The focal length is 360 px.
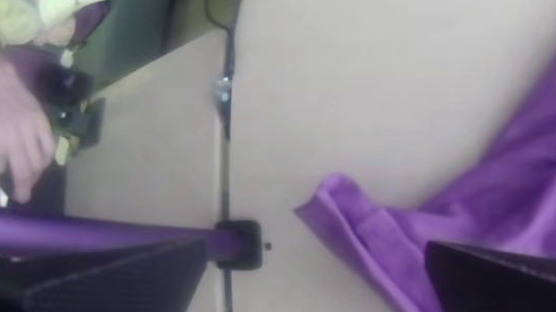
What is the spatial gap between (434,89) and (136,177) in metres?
0.375

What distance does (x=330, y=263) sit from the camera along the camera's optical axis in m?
0.276

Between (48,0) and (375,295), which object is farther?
(48,0)

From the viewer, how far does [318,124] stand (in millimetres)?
308

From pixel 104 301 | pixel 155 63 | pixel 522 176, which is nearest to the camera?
pixel 104 301

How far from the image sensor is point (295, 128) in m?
0.320

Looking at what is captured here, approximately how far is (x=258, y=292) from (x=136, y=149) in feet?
0.873

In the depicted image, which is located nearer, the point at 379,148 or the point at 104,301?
the point at 104,301

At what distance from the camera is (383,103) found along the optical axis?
0.914 ft

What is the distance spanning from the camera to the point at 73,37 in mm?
1741

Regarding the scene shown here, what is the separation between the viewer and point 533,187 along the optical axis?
18.5cm

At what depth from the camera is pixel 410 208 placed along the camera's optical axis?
25.0 centimetres

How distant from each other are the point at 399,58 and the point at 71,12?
1.989m

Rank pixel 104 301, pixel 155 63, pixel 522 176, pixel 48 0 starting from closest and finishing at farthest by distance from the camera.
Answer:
pixel 104 301 < pixel 522 176 < pixel 155 63 < pixel 48 0

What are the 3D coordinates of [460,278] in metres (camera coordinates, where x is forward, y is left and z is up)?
(0.079, -0.046, -0.032)

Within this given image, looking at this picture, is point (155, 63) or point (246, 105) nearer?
point (246, 105)

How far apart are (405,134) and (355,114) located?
0.156ft

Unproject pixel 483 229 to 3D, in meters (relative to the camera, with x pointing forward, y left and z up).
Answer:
(0.202, -0.134, -0.049)

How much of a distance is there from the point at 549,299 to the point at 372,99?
0.252m

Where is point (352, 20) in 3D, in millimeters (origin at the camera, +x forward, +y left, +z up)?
(311, -68, 129)

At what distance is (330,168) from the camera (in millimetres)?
293

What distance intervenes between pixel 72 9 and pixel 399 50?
1.962 m

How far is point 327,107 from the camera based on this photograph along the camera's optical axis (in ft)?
1.007
